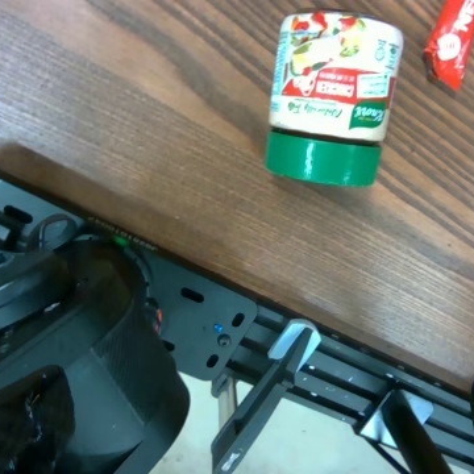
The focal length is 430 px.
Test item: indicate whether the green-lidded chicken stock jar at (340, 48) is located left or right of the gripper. From what I can see, right.
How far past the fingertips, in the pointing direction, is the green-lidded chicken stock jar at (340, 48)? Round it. Roughly 6 inches.
